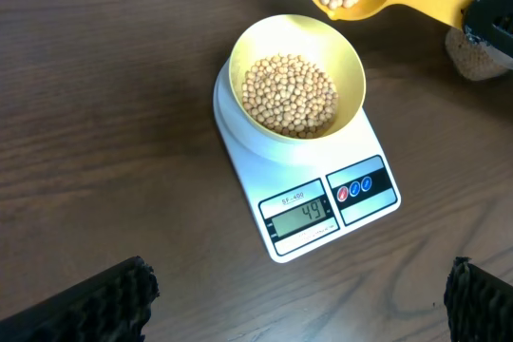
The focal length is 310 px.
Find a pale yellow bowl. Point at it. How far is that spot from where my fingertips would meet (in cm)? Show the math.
Where the fingertips would meet: at (300, 280), depth ≈ 9.5 cm
Pale yellow bowl: at (289, 33), depth ≈ 28.7 cm
Ahead = object depth - fingertip depth = 28.7 - 9.5 = 19.2 cm
Right of the fingertips ≈ -1.2 cm
Down from the fingertips ≈ -16.3 cm
Straight-line distance = sqrt(ahead^2 + right^2 + down^2) = sqrt(19.2^2 + (-1.2)^2 + (-16.3)^2) = 25.2 cm
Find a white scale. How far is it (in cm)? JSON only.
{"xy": [321, 190], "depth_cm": 30.7}
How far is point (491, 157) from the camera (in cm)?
39.2
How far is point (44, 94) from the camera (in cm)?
29.0
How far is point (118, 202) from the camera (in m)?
0.28
